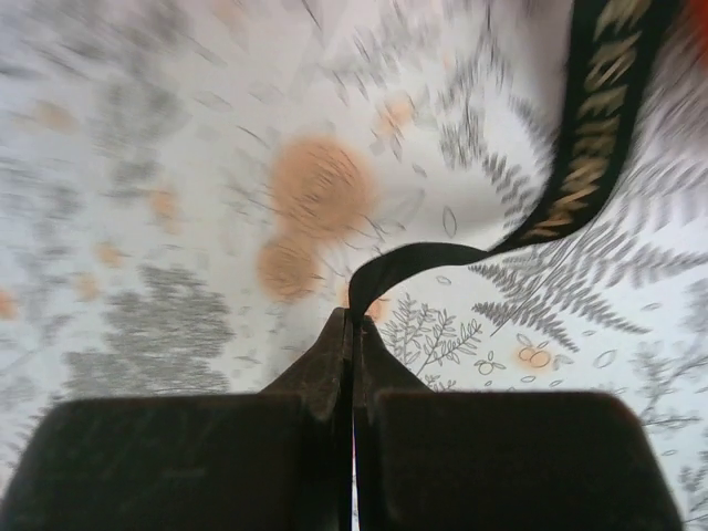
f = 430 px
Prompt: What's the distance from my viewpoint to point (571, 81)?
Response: 15.0 cm

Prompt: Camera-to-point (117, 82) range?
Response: 18.6 cm

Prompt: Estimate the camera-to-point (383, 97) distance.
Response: 16.6 cm

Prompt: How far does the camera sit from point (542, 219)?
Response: 17.1 cm

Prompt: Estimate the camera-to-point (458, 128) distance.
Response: 16.5 cm

